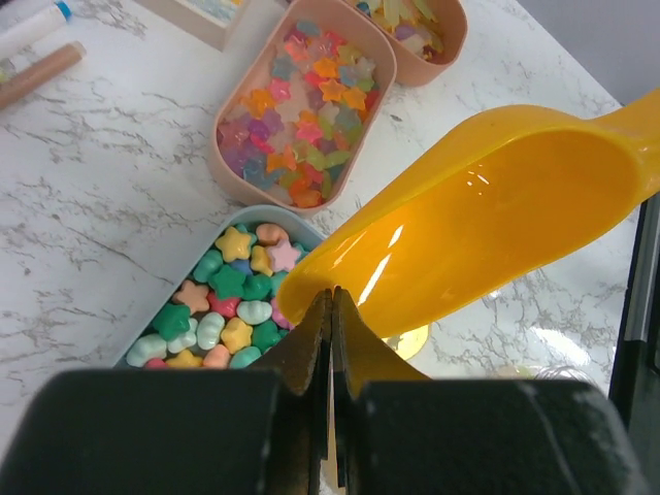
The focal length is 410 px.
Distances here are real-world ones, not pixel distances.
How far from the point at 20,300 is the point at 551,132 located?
28.9 centimetres

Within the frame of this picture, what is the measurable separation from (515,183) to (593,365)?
15.58 inches

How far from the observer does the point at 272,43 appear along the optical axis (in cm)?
31.4

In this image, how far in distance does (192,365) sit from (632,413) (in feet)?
1.567

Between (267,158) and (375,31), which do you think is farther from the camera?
(375,31)

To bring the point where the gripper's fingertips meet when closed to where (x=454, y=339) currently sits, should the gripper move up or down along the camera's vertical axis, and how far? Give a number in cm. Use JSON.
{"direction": "down", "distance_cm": 6.4}

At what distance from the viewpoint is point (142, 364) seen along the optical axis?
242mm

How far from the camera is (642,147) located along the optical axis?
0.116 m

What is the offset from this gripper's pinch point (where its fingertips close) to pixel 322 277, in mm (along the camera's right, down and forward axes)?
(-3, -8, -6)

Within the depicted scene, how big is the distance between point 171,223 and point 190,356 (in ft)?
0.310

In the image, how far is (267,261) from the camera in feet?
0.940

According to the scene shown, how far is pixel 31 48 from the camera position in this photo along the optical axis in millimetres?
269

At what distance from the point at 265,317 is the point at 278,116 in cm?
15.8

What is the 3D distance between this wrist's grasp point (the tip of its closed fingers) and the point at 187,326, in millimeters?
139

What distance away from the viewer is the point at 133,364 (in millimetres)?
242

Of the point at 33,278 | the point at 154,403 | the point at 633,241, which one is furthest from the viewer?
the point at 633,241

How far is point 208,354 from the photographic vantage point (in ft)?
0.858

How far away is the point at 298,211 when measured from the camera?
0.941 feet

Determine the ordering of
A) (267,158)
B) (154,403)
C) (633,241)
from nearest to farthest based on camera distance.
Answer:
(154,403), (267,158), (633,241)

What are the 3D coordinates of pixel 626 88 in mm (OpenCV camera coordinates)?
(444, -245, 611)

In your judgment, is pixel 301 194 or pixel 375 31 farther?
pixel 375 31

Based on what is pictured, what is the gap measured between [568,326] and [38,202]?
490 millimetres

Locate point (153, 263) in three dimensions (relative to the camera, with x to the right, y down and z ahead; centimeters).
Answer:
(-12.5, 1.0, 27.6)

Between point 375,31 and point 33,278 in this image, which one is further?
point 375,31

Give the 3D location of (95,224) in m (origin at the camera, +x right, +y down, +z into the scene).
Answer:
(-0.159, -0.016, 0.266)

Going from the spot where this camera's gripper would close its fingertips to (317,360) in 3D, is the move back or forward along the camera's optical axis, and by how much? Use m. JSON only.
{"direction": "back", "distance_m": 0.065}

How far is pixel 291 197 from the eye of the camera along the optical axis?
30.2 centimetres
